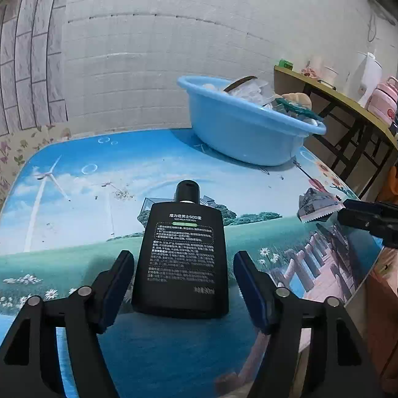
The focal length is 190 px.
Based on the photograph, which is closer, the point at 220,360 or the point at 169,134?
the point at 220,360

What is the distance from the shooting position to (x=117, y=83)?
0.533 m

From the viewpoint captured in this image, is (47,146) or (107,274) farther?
(47,146)

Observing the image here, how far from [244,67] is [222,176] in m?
0.703

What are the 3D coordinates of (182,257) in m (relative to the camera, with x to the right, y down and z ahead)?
(-0.010, 0.038, 0.117)

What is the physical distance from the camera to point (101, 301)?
0.063 m

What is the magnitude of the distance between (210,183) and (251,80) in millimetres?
151

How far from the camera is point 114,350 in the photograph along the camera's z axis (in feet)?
0.265

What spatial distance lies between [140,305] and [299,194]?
0.242m

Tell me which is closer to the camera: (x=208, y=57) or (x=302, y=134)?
(x=302, y=134)

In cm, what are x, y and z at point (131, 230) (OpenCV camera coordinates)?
(-5.8, 2.7, 15.3)

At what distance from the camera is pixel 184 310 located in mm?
93

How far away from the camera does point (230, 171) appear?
24.8 cm

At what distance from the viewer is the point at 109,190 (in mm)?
183

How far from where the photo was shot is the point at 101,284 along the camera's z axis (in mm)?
72

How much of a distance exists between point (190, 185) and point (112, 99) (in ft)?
2.003

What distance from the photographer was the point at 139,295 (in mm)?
96
